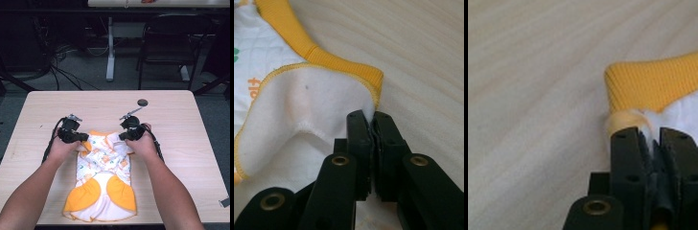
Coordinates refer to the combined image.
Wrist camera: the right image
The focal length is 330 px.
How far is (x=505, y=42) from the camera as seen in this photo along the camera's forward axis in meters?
0.16

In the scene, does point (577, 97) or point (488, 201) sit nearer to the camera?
point (488, 201)

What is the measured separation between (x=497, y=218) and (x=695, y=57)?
9.8cm

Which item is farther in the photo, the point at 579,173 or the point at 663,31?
the point at 663,31

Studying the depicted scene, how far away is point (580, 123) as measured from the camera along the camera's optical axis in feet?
0.47

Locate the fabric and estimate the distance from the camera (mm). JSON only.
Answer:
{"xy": [649, 128], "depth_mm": 105}

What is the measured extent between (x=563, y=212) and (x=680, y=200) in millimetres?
63

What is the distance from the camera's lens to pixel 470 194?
0.422ft

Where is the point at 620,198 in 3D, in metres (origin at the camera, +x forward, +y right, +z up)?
(0.076, 0.009, -0.019)

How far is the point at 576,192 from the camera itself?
0.425 ft

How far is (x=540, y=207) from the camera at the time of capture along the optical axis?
0.416 feet

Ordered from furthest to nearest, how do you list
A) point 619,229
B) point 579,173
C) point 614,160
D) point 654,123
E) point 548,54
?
point 548,54 > point 579,173 > point 654,123 > point 614,160 > point 619,229

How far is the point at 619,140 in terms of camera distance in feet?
0.30

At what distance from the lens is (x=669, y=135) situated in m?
0.10

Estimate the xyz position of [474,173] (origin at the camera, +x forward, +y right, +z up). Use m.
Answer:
(0.132, -0.041, -0.023)

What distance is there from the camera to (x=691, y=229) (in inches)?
2.86

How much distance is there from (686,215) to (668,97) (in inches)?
2.34

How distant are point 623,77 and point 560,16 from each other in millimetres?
65
